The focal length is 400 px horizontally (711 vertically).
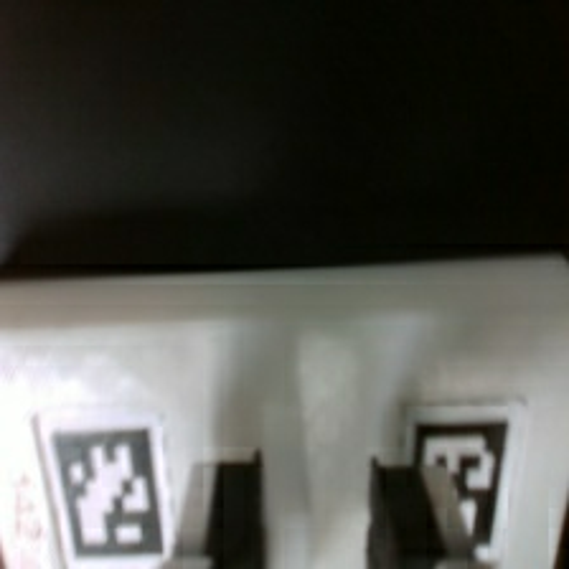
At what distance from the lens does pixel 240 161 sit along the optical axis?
0.296 feet

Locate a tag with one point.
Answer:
(102,488)

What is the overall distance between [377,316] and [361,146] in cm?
2.5

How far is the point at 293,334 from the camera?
79 mm

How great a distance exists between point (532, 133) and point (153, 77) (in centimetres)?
8.4

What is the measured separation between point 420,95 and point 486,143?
1.7 centimetres

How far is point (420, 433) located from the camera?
8.4 centimetres

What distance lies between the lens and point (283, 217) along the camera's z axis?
0.310 feet

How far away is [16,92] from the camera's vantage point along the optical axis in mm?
84

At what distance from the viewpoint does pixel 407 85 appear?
0.288ft

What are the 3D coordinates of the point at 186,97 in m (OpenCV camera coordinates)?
(-0.022, -0.022, 0.086)

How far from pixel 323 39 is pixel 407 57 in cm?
1.8

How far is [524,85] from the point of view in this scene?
8.9 centimetres

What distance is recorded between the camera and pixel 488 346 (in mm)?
80

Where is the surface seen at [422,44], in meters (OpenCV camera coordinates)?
(0.029, -0.028, 0.086)
